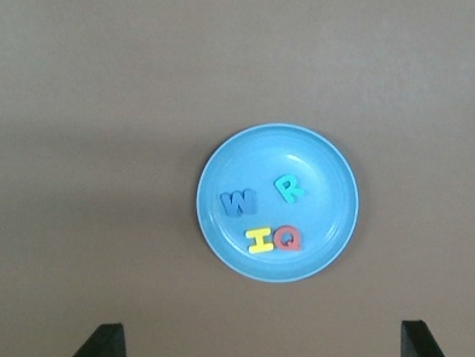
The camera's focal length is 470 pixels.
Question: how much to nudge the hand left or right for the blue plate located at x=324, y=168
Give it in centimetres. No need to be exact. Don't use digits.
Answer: right by five centimetres

